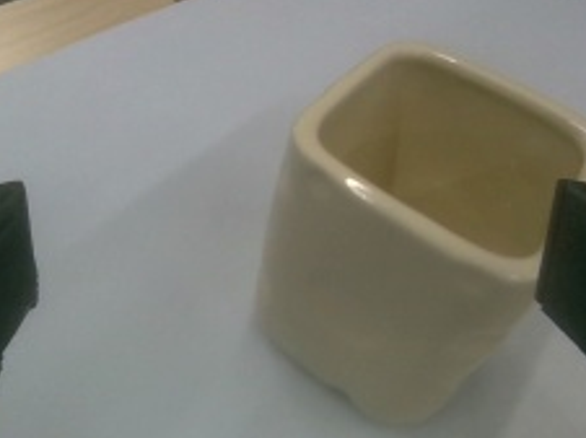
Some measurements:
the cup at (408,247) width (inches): 2.9
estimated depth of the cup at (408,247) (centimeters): 14.4
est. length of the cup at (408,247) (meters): 0.124
